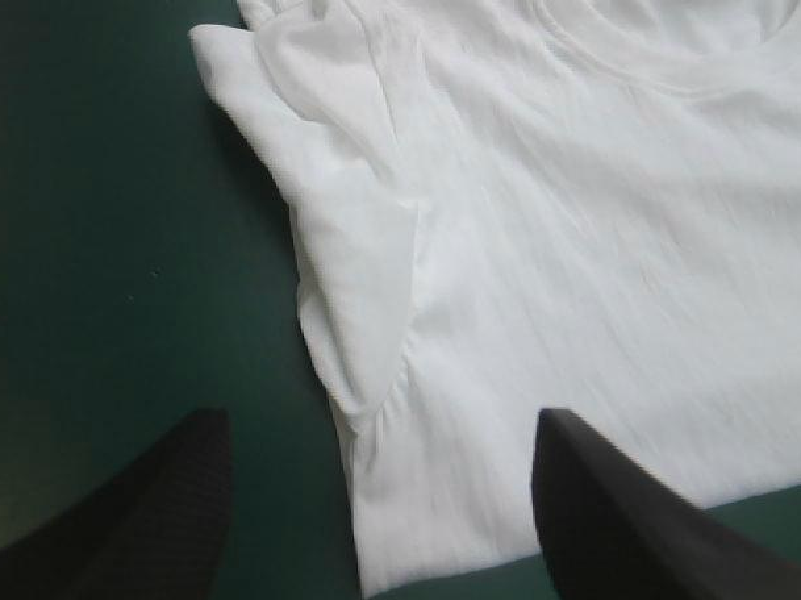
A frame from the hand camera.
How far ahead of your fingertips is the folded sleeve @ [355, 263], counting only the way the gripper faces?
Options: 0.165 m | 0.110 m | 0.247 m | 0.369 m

0.165 m

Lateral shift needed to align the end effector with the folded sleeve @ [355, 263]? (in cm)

1.1 cm to the left

